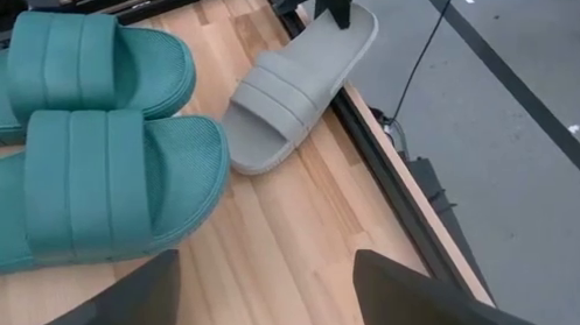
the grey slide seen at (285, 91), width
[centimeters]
9.9 centimeters

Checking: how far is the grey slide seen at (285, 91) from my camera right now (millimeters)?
420 millimeters

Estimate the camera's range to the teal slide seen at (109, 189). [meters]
0.234 meters

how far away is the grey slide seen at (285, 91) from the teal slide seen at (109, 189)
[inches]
10.0 inches

